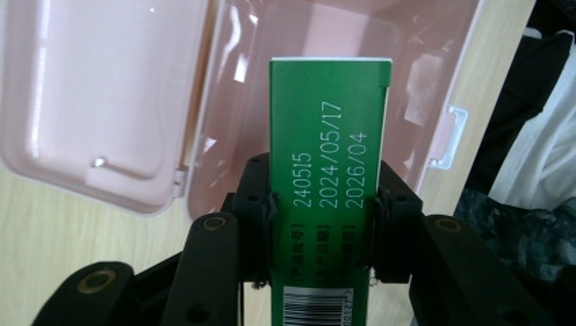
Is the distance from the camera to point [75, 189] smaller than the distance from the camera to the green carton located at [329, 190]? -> No.
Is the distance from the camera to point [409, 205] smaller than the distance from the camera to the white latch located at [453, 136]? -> Yes.
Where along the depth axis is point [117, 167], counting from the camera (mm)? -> ~242mm.
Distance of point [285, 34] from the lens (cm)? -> ~30.5cm.
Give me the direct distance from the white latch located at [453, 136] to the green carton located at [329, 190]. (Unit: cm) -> ~16.9cm.
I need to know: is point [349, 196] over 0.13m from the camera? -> No.
